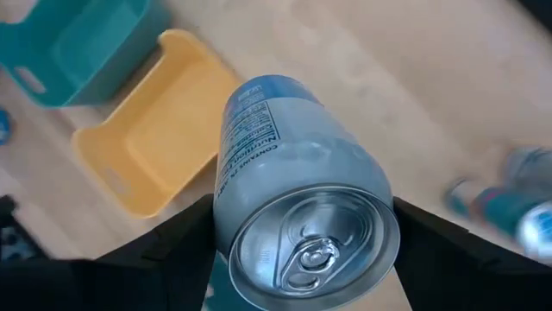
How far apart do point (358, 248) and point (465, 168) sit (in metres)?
0.338

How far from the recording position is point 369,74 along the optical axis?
0.361m

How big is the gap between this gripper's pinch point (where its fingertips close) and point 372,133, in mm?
286

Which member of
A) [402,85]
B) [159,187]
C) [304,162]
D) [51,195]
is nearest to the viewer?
[304,162]

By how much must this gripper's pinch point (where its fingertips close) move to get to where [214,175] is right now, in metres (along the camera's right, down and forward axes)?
(-0.099, 0.008, 0.291)

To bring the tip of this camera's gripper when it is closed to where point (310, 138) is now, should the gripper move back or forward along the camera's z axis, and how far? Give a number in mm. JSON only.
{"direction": "back", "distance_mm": 19}

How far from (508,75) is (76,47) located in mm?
588

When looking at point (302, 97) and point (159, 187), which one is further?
point (159, 187)

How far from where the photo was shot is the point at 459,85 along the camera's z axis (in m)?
0.347

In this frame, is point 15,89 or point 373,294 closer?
point 373,294

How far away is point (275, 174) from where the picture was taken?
82mm

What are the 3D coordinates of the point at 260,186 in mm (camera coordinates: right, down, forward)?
(-4, 8, 81)

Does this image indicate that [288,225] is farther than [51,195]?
No

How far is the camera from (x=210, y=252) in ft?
0.296

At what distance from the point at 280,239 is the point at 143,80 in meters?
0.334

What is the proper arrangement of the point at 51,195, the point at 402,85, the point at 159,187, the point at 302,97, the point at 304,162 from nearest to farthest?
the point at 304,162 < the point at 302,97 < the point at 402,85 < the point at 159,187 < the point at 51,195

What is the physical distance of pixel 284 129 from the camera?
3.78 inches

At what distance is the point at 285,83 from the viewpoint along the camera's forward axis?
142mm

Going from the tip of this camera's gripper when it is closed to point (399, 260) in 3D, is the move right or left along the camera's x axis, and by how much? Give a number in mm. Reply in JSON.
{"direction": "right", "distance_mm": 31}

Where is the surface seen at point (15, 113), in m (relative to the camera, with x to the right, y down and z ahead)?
(-0.410, -0.069, 0.437)

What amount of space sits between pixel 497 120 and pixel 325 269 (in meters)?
0.369

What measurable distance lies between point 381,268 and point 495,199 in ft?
0.834

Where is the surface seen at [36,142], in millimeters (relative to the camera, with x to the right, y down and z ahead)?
(-377, -23, 436)

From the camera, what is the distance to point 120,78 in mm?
378

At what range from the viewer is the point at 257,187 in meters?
0.081

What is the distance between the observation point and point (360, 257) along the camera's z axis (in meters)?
0.094
